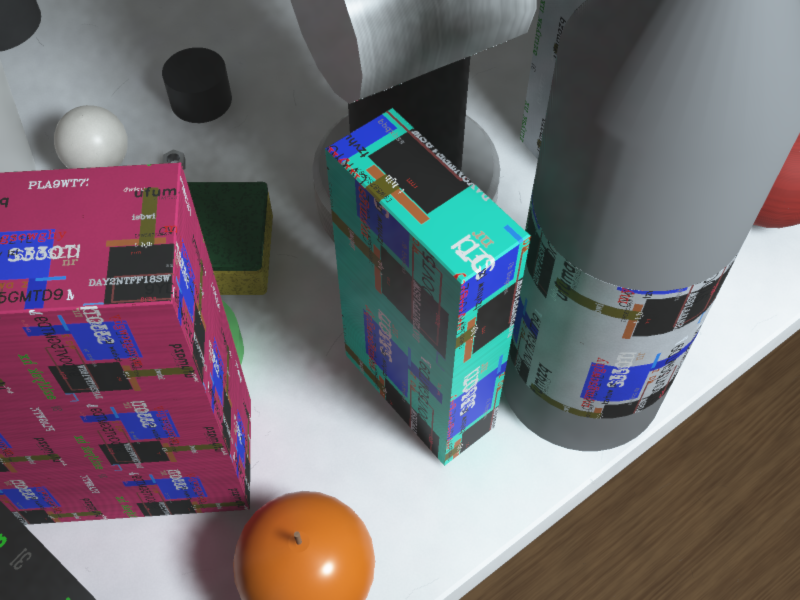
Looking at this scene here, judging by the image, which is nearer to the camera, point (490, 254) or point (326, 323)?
point (490, 254)

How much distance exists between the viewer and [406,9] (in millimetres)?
421

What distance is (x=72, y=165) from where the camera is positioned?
0.584 metres

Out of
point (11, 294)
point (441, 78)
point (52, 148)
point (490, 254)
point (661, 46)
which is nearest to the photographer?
point (661, 46)

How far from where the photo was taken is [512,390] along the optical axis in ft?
1.675

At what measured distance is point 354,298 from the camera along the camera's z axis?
47.2 centimetres

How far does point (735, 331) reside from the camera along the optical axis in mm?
549

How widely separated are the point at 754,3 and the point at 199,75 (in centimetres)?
40.3

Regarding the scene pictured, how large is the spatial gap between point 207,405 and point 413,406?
130 millimetres

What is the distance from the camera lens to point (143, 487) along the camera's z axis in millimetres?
460

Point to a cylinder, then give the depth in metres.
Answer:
(197, 85), 0.612 metres

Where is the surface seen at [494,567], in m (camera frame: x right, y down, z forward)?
(0.048, 0.136, 0.499)

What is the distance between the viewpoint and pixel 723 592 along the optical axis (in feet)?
4.364

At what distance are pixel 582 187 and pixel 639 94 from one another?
0.158 ft

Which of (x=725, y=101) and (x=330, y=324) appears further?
(x=330, y=324)

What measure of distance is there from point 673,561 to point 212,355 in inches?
43.42

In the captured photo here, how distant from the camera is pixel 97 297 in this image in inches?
12.92

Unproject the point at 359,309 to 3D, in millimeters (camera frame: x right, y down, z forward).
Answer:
(-20, 5, 476)
